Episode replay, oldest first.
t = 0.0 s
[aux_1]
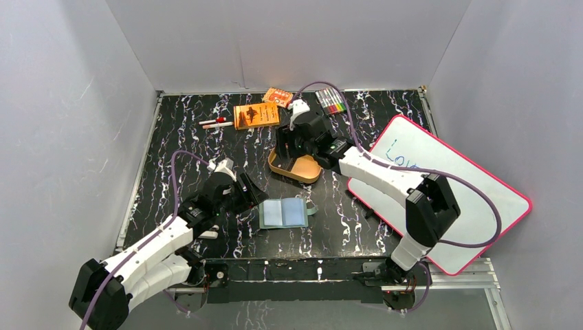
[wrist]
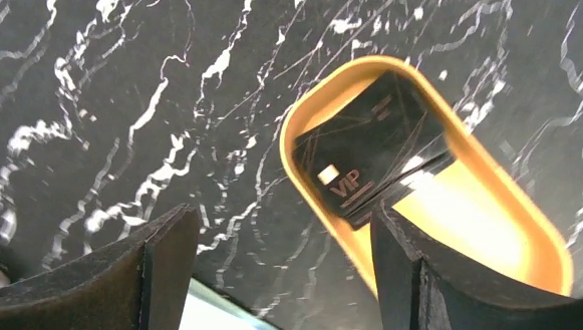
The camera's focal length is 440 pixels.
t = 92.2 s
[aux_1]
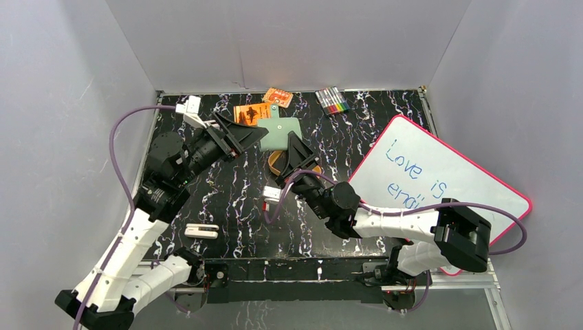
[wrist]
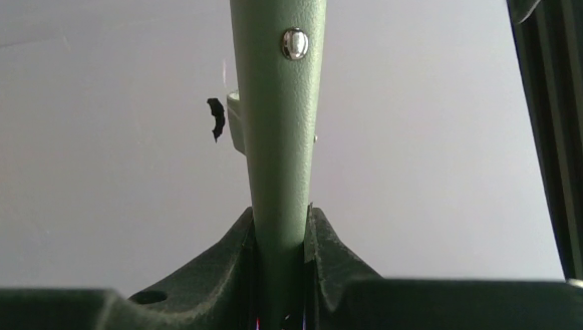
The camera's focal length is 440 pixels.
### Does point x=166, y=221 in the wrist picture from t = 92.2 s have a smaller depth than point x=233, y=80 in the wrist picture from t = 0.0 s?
No.

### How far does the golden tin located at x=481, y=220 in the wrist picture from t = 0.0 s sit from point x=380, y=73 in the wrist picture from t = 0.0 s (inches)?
4.6 in.

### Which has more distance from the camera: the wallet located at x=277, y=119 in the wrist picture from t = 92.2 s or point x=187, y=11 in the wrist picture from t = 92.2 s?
Point x=187, y=11 in the wrist picture from t = 92.2 s.

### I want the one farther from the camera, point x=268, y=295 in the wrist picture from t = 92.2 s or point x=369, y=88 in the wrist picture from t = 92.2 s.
Point x=369, y=88 in the wrist picture from t = 92.2 s.

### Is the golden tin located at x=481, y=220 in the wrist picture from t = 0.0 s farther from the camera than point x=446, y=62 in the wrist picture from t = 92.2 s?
No.

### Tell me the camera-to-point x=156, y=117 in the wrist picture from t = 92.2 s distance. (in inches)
25.0 in.

